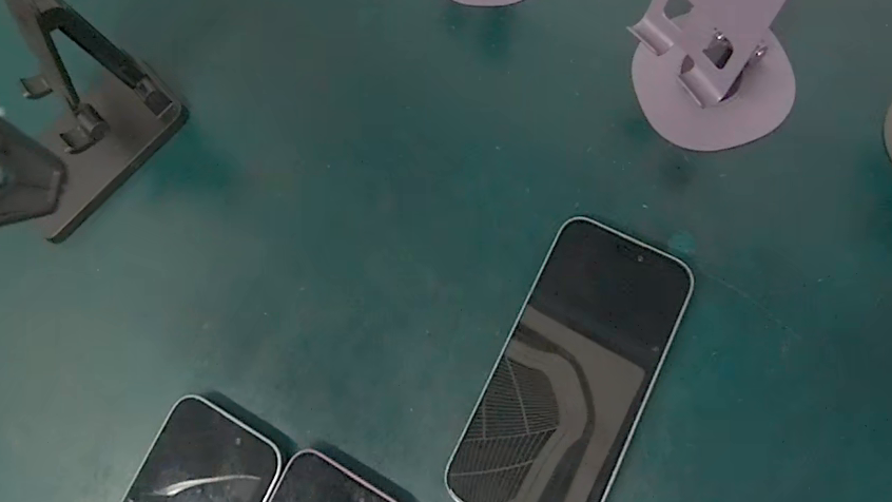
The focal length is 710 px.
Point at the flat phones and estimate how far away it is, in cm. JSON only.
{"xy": [575, 387], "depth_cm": 34.7}
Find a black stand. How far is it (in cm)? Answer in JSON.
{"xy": [97, 129], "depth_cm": 41.9}
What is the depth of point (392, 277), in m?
0.393
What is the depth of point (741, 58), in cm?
32.8
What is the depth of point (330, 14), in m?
0.474
